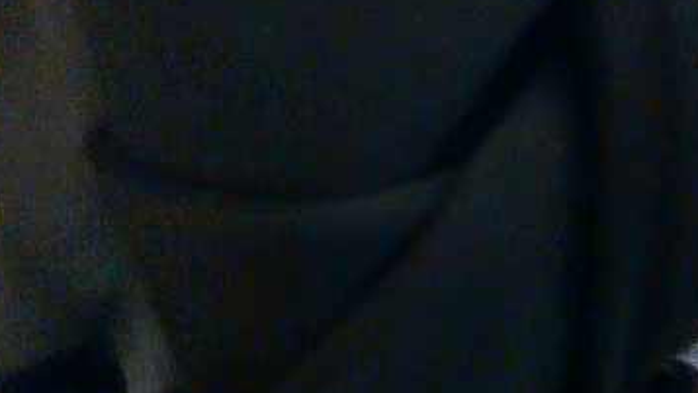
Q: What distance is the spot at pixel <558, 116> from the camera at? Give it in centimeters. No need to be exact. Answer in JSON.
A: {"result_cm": 7}
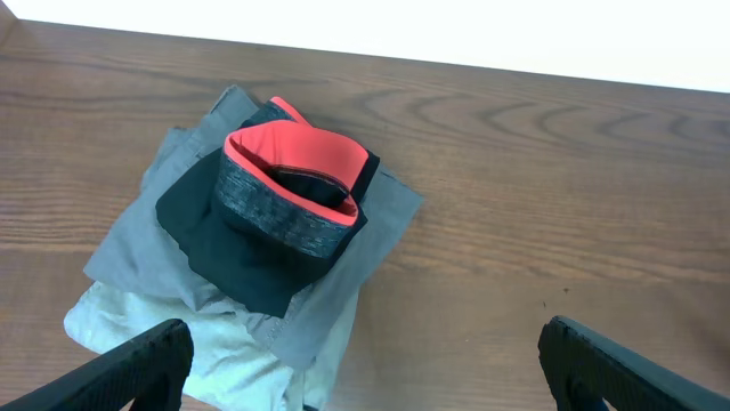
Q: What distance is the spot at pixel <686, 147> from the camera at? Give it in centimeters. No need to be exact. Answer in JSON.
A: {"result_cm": 61}
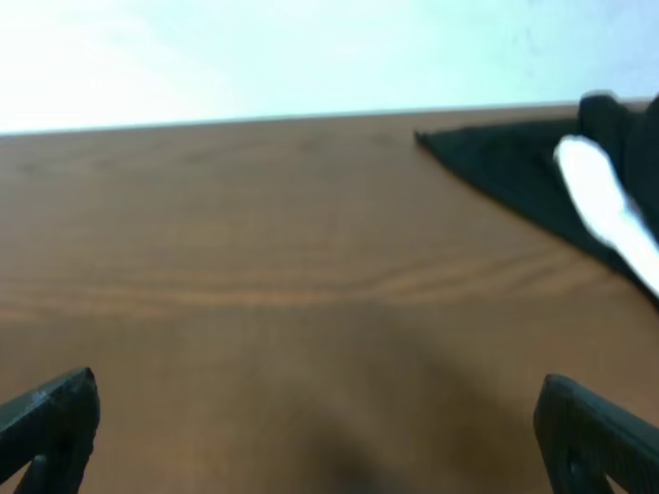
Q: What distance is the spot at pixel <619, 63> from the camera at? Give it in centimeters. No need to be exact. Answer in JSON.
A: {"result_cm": 57}
